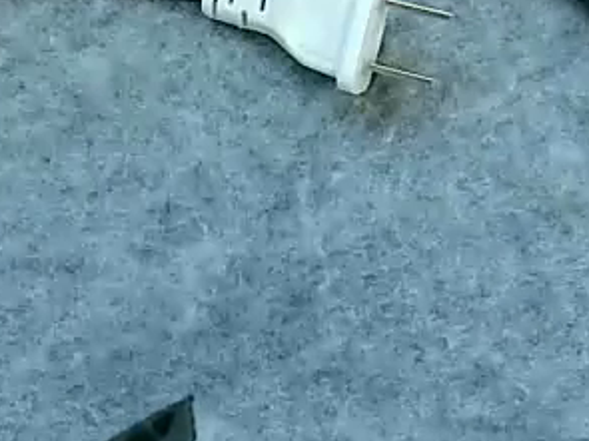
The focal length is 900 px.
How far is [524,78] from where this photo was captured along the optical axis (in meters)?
0.191

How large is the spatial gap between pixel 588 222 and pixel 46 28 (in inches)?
4.79

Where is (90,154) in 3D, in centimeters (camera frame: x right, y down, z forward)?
(-4.4, -1.4, 19.6)

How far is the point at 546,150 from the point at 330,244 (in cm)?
4.7

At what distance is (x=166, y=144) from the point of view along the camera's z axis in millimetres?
195

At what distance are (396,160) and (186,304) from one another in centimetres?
5.3

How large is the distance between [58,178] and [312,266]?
0.059 m

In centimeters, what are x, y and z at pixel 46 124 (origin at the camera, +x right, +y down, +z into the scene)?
(-5.4, -2.1, 19.8)

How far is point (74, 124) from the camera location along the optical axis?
19.7 centimetres

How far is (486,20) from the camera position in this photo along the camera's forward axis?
0.633 feet

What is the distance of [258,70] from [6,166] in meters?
0.059

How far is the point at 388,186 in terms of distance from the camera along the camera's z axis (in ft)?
0.625

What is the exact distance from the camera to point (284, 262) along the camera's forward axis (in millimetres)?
191

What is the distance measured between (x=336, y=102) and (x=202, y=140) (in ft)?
0.096

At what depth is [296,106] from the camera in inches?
7.63

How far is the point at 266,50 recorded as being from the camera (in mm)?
196

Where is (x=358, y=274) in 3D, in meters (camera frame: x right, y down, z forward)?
(0.013, 0.011, 0.189)

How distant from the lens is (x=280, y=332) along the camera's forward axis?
18.9 centimetres
